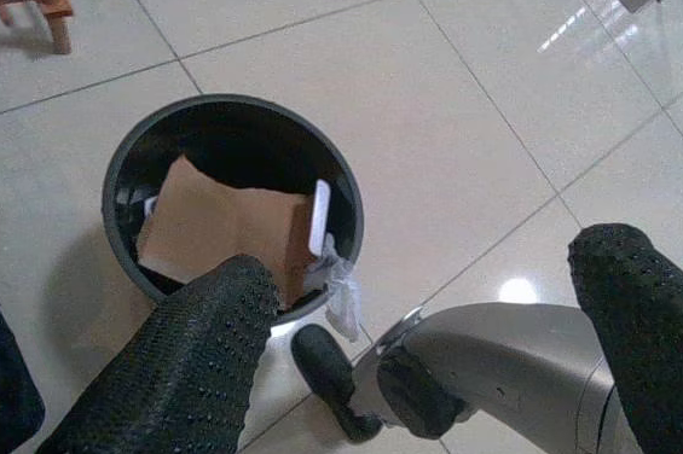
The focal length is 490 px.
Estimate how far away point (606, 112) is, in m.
1.124
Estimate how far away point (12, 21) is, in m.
0.649
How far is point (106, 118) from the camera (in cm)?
67.3
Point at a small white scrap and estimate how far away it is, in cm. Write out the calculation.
Location: (319, 215)
Endpoints: (315, 255), (323, 180)
Apparent size = sqrt((323 - 315)**2 + (255 - 180)**2) = 75 px
Physical size ~ 8.2 cm
Depth = focal length * physical size / apparent size = 490 * 8.2 / 75 = 53.6 cm
